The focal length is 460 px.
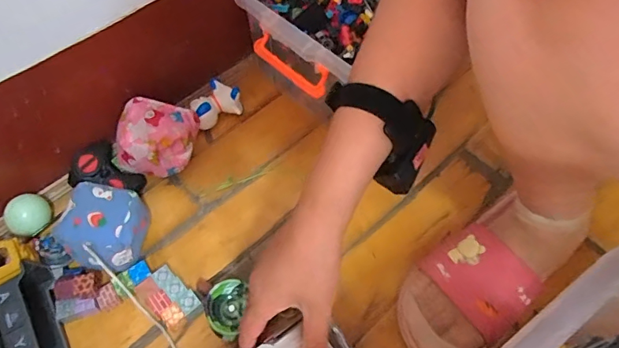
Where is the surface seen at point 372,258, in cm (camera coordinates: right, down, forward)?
(7.0, 9.5, 53.5)

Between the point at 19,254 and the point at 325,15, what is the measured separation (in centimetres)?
43.5

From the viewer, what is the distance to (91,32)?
1.540ft

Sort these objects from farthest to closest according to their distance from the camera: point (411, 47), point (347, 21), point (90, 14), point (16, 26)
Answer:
1. point (347, 21)
2. point (90, 14)
3. point (16, 26)
4. point (411, 47)

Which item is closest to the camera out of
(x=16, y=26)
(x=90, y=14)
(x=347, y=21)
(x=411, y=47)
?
(x=411, y=47)

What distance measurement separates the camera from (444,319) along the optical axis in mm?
470

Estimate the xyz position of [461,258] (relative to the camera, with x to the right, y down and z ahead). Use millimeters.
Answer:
(151, 84, 481)

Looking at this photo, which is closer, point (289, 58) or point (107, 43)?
point (107, 43)

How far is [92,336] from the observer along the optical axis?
489mm

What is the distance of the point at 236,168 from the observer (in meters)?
0.599

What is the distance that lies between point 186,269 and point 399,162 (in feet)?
0.902

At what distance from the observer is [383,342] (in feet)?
1.615

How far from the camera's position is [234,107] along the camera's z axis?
0.623 m

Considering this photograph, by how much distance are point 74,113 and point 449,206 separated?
462 mm

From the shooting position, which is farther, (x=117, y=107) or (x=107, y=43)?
(x=117, y=107)

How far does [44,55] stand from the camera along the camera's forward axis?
1.465 ft

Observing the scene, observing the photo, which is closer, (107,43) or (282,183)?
(107,43)

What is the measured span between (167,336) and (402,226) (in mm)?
290

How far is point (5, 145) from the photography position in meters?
0.487

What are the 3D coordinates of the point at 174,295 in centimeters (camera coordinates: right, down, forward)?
(-14.5, 12.9, 49.0)

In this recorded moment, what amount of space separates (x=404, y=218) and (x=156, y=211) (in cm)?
30.1

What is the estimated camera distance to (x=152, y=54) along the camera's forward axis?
1.837 ft

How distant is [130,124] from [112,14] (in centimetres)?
12.4
